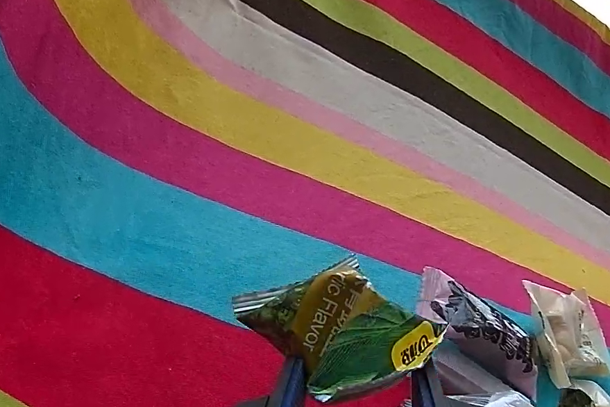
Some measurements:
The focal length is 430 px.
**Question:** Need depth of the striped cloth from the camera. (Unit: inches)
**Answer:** about 10 inches

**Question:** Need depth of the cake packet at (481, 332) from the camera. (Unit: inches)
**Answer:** about 8 inches

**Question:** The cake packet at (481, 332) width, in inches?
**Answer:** about 1 inch

